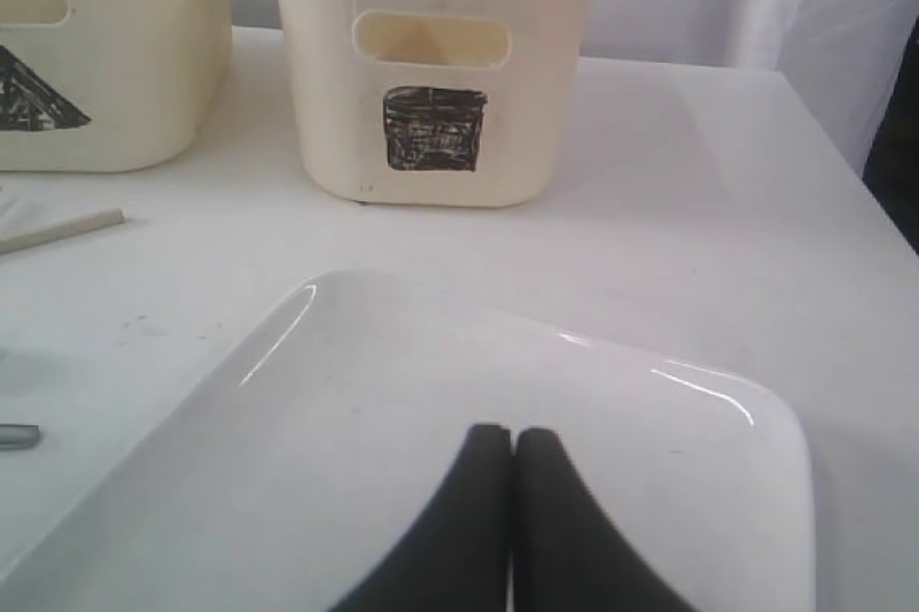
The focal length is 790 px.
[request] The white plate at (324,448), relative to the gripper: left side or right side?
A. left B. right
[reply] A
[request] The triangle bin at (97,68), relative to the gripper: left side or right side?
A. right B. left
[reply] B
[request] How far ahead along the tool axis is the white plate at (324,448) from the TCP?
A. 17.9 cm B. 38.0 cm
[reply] A
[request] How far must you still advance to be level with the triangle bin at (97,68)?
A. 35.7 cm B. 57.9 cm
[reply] A
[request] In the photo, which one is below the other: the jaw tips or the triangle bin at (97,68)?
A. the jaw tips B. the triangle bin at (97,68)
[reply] A
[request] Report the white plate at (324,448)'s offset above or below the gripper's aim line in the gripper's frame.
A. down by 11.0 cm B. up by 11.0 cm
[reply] A
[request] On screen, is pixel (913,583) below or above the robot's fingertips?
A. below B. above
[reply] A
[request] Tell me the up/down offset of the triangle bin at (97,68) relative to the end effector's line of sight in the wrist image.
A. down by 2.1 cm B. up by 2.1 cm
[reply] B
